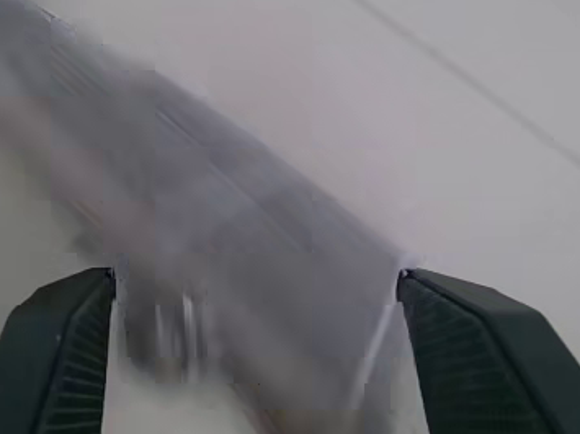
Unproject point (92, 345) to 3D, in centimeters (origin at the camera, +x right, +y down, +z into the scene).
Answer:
(-2.6, 1.7, 8.1)

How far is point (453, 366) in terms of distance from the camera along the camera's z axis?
0.278ft

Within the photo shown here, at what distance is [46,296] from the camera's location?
3.26 inches

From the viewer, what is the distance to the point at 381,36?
0.940 feet

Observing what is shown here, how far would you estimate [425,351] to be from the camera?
9.4cm

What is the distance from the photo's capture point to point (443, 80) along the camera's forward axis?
282 mm

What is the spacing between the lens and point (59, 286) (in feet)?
0.283

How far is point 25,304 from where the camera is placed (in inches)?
3.14

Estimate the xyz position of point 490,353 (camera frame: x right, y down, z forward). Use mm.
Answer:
(22, 15, 76)

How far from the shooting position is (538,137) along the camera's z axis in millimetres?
280

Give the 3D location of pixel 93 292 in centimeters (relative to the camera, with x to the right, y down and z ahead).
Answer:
(-2.6, 1.0, 8.4)

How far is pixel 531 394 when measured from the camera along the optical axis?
0.228 ft
